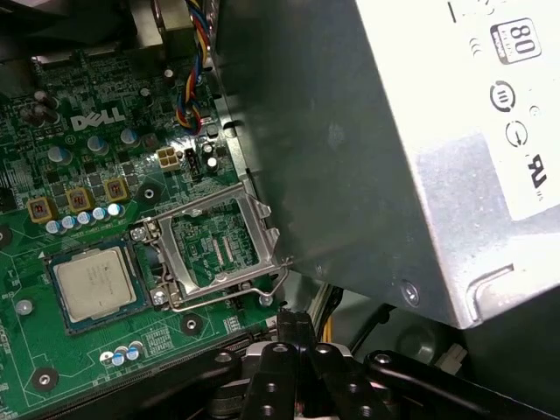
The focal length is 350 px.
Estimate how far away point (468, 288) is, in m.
0.067
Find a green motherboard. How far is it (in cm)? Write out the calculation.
Location: (55, 347)
Edges: (54, 66), (140, 372)
Apparent span = sqrt((140 - 54)^2 + (372 - 66)^2) = 318 px
Real span ≈ 16.9 cm
Distance from the camera = focal length * real span / apparent span = 350 * 16.9 / 318 = 18.6 cm
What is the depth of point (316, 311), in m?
0.197
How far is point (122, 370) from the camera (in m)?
0.180
